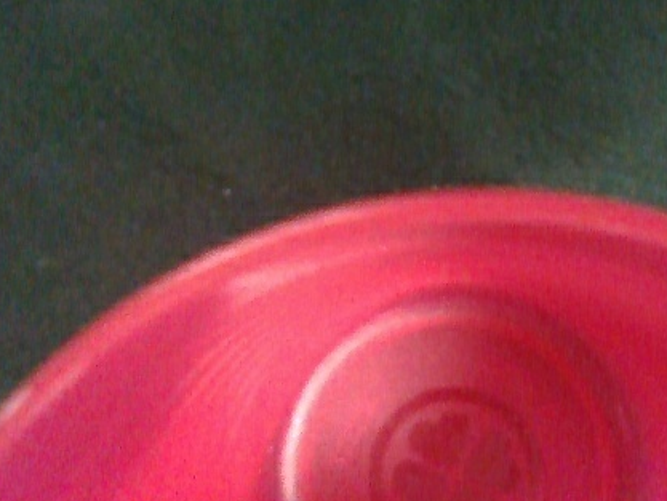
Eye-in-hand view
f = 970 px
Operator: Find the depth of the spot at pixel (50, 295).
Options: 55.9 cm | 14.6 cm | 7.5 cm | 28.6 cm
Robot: 14.6 cm
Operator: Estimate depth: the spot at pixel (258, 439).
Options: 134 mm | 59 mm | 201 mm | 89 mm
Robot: 134 mm
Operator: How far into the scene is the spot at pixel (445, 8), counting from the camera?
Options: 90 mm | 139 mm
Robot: 139 mm
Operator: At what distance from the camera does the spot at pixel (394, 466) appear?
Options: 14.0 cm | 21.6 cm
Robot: 14.0 cm
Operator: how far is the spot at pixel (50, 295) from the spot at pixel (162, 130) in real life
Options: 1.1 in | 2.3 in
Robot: 1.1 in
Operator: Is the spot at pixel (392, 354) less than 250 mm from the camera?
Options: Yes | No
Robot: Yes
